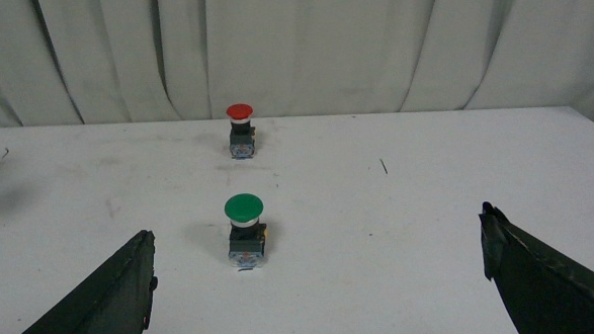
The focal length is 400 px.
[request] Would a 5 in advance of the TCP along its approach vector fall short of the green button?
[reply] yes
